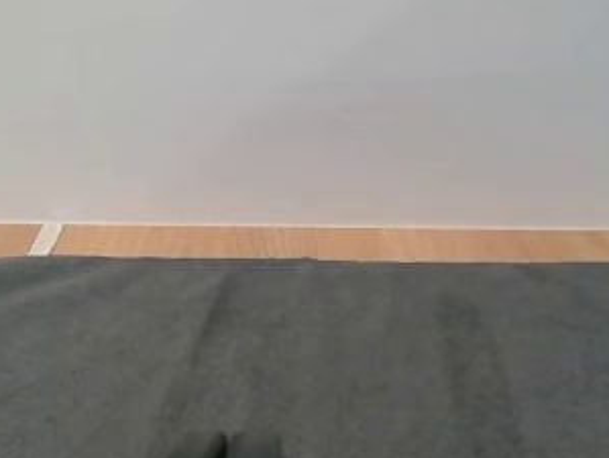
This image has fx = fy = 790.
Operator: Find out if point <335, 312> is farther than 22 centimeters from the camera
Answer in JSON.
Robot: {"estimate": true}
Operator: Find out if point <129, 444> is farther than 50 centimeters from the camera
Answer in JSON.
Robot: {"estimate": false}
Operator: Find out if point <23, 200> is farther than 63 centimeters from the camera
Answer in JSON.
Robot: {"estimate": false}
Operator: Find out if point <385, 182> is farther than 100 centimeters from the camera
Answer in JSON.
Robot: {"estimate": false}
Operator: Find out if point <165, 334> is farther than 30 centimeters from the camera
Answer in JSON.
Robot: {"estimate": true}
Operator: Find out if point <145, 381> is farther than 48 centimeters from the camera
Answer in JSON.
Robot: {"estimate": false}
